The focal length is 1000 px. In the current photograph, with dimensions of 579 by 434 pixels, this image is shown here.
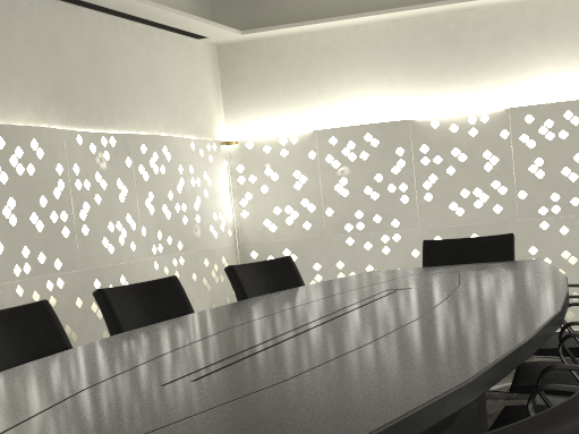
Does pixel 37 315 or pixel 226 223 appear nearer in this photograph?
pixel 37 315

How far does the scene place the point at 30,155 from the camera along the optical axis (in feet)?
14.7

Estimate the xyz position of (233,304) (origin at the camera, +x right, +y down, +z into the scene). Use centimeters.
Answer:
(-18, 29, 337)

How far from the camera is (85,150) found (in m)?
4.94

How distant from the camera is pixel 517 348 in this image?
188 cm

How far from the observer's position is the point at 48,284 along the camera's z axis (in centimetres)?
462

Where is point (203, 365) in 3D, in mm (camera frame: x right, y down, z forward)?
(-176, 305, 2066)

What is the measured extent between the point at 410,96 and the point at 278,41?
93 cm

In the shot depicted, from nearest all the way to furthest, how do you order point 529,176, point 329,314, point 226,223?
point 329,314
point 529,176
point 226,223

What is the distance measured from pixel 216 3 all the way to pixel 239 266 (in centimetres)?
299

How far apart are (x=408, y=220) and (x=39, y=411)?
14.6ft

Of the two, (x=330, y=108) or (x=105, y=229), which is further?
(x=330, y=108)

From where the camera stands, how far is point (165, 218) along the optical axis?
5.61 m

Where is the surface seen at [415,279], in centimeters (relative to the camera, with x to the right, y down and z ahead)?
(46, 23, 364)

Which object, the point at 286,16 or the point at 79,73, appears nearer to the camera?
the point at 79,73

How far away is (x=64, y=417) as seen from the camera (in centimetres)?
165

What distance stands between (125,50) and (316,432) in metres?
4.39

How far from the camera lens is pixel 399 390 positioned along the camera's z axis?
5.17ft

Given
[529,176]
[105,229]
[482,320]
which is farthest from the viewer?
[529,176]

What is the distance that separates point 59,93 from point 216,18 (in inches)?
75.8

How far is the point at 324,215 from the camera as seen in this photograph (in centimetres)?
622

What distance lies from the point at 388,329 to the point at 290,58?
426 centimetres

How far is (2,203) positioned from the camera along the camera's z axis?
429 centimetres
